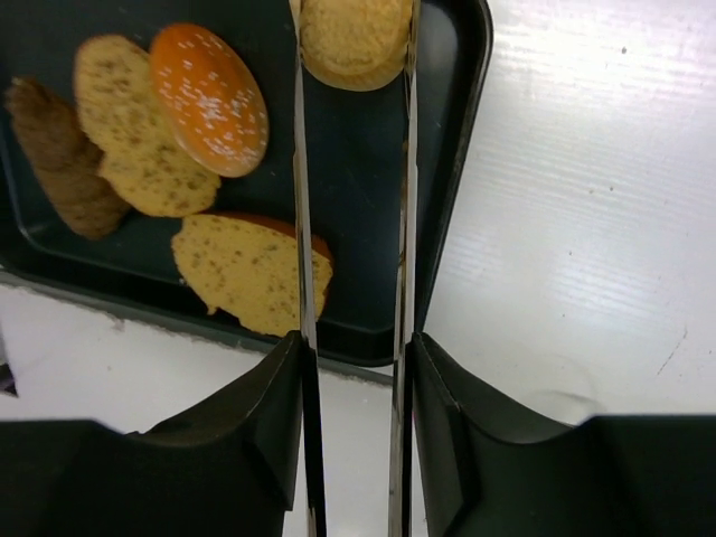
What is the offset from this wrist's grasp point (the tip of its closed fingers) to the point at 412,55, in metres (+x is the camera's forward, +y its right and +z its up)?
(0.049, 0.024, 0.120)

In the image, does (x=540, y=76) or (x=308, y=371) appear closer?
(x=308, y=371)

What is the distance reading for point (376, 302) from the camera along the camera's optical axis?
310 mm

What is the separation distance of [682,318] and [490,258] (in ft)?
0.403

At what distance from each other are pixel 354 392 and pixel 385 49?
9.62 inches

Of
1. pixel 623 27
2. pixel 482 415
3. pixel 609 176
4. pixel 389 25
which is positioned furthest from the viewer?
pixel 609 176

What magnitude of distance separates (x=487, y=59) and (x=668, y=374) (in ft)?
0.762

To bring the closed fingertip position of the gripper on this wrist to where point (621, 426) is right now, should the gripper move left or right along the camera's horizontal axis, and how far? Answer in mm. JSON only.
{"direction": "right", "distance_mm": 23}

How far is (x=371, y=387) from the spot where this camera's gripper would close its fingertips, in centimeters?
19.9

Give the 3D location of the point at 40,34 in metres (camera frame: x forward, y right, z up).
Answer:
(0.279, -0.208, 0.153)

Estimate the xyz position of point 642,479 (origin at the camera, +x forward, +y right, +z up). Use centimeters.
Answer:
(3.2, 2.0, -1.5)

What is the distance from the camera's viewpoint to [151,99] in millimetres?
258

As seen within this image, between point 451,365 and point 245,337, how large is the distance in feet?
0.786

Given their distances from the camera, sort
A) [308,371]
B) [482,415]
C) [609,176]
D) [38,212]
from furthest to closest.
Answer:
[38,212] > [609,176] > [308,371] > [482,415]

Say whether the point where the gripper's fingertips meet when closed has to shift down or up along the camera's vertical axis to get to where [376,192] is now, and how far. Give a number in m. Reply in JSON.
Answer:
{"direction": "up", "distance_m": 0.072}

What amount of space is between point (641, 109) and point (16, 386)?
56.0 centimetres

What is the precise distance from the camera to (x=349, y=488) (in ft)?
1.266

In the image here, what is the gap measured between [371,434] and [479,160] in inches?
8.97

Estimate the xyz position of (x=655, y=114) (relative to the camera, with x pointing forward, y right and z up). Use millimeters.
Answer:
(228, 151, 83)

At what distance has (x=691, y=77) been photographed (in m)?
0.218

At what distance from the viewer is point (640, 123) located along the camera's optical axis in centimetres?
23.1

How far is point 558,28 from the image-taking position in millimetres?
221

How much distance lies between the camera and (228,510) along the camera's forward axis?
6.1 cm

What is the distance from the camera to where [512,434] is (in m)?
0.063

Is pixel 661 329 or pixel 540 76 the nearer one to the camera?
pixel 540 76

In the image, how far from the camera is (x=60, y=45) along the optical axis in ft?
0.915

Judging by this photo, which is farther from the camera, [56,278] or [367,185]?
[56,278]
